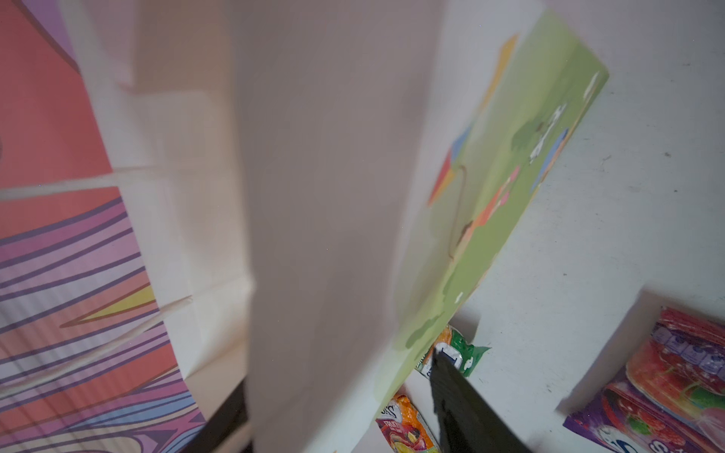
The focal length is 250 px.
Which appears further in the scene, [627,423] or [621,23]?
[627,423]

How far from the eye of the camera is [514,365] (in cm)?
29.2

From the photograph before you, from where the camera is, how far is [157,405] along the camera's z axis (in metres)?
0.321

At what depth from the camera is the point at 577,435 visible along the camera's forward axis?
269 millimetres

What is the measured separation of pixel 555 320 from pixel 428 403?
0.253 m

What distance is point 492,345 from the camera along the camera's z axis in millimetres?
303

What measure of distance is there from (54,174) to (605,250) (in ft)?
1.445

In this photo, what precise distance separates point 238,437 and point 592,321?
0.302 meters

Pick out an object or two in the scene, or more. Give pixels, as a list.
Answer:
- white paper bag (321, 196)

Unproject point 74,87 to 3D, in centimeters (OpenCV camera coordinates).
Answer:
(-20.0, -9.5, 18.5)

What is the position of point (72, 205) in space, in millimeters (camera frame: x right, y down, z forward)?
(-224, -15, 205)

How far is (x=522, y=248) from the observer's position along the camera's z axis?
25.1 cm

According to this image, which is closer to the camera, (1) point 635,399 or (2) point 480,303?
(1) point 635,399

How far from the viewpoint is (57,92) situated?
0.179 m

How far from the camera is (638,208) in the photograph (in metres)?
0.190

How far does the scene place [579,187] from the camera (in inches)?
8.20

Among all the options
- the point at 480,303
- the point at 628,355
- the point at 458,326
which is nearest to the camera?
the point at 628,355
